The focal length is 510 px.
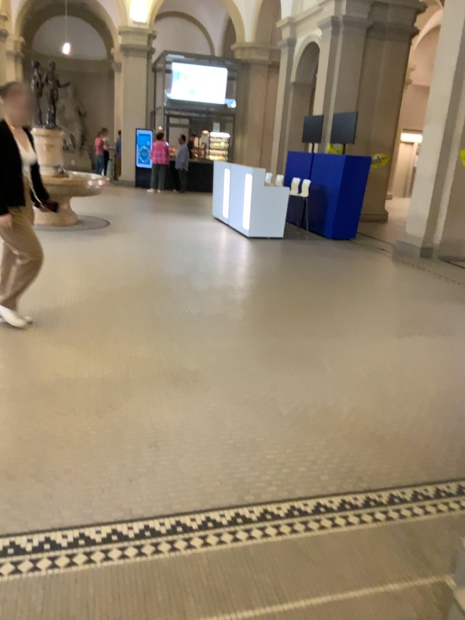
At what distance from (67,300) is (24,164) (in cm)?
133

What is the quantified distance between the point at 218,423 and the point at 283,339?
58.0 inches

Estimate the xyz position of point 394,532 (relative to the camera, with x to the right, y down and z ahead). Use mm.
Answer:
(655, 912, 2090)

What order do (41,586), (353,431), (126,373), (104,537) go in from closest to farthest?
(41,586) < (104,537) < (353,431) < (126,373)

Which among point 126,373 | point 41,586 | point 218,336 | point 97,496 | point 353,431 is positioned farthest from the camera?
point 218,336

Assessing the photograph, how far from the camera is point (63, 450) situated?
8.07 ft

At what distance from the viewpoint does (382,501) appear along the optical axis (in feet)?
7.46

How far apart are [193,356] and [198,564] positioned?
6.28 ft

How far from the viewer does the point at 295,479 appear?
2.38m

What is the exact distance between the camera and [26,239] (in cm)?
377

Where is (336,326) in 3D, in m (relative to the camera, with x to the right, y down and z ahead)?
(0.90, 0.16, 4.52)

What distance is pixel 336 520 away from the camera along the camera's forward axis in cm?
213

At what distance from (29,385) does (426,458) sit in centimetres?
227

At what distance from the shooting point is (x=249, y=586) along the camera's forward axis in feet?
5.81

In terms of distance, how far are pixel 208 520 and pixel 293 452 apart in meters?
0.67

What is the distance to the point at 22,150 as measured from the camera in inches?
142

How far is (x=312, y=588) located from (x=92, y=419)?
1464mm

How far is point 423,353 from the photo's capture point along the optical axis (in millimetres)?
4078

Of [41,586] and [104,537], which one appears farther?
[104,537]

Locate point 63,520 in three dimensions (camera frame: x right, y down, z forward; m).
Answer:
(-0.67, 0.83, 2.01)

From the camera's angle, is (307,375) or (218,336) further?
(218,336)

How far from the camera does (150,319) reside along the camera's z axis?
4.30 m

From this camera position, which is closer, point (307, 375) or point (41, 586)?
point (41, 586)
